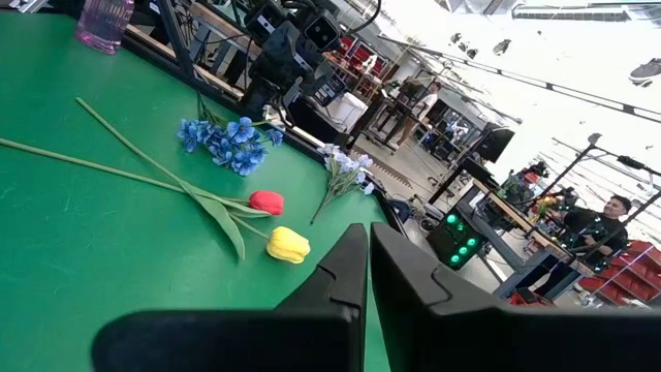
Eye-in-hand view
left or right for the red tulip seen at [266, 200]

Should be left.

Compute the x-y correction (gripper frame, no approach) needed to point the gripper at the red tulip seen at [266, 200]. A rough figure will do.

Shift 9 cm to the left and 12 cm down.

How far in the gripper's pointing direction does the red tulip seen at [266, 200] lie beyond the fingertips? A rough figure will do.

That'd be 30 cm.

